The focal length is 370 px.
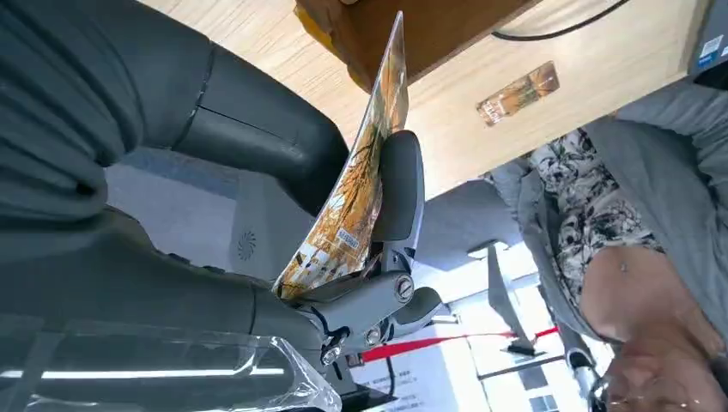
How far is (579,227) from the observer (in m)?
0.726

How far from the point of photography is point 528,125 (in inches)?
18.75

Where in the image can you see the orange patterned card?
(356, 193)

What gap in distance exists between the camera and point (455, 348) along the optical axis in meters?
5.441

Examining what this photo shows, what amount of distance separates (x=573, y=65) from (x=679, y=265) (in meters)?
0.366

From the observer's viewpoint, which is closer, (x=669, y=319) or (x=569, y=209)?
(x=669, y=319)

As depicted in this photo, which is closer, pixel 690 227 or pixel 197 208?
pixel 690 227

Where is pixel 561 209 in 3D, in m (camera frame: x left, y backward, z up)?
(-0.425, -0.797, -0.002)

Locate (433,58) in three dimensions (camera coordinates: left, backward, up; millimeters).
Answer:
(-28, -152, 62)

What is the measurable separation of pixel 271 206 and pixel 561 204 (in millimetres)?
823

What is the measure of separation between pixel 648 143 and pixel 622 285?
0.250 meters

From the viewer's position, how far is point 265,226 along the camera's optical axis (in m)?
1.157

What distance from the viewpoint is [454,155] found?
49.8cm

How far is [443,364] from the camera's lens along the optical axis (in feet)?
17.485

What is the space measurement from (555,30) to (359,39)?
259 millimetres

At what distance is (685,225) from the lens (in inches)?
20.96

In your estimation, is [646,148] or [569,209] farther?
[569,209]

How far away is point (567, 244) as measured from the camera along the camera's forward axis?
752 mm
